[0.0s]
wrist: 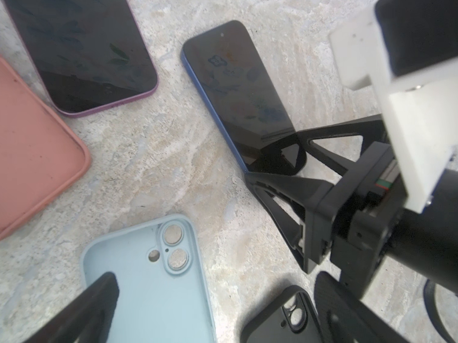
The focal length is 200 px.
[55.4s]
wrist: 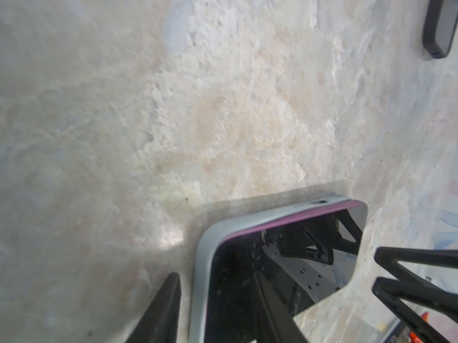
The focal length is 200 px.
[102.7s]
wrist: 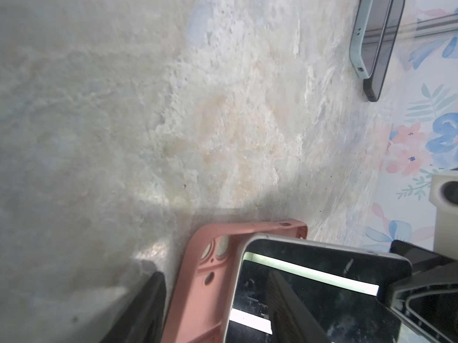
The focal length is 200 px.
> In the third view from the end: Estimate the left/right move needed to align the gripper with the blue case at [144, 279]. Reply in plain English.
The lateral move that lines the hand up with the blue case at [144, 279] is 5.0 centimeters to the left.
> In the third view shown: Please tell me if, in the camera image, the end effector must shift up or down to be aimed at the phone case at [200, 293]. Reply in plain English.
For the fingers to point right at the phone case at [200, 293], the wrist-cam view says move down.
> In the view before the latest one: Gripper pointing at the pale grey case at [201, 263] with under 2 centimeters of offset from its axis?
yes
